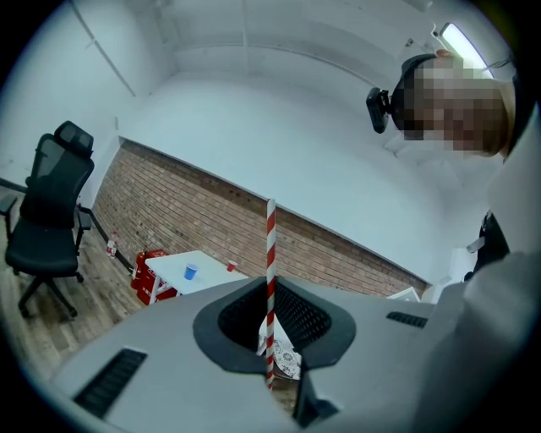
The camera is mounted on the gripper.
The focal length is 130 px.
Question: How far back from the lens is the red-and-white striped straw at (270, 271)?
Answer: 9.9 centimeters

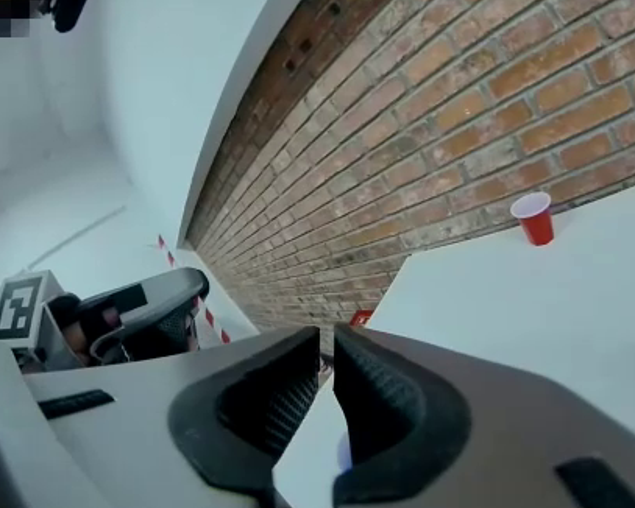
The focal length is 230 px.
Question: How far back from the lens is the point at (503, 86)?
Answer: 29.5 centimeters

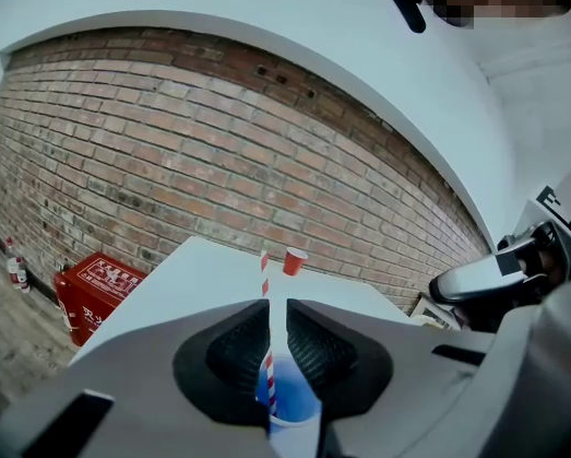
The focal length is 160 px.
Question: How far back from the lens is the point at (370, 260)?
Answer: 77.0 centimeters

